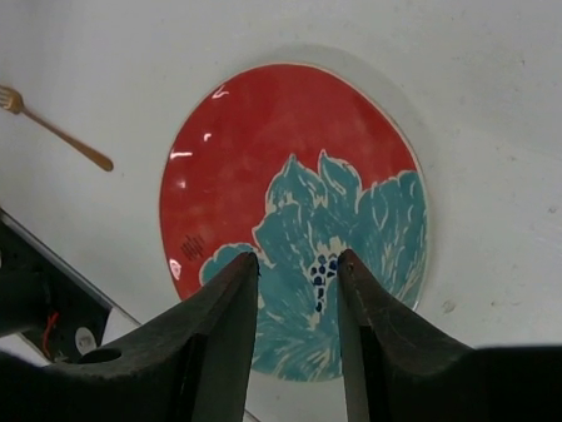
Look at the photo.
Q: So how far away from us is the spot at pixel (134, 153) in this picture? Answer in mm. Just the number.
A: 436
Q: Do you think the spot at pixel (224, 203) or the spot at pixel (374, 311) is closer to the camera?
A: spot at pixel (374, 311)
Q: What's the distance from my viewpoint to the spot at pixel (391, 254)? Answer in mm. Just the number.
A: 297
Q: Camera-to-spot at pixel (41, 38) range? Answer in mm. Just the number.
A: 496
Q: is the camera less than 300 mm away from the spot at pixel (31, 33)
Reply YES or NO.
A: NO
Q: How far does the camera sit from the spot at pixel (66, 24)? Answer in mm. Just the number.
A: 473
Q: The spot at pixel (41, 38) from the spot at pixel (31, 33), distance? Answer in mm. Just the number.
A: 18
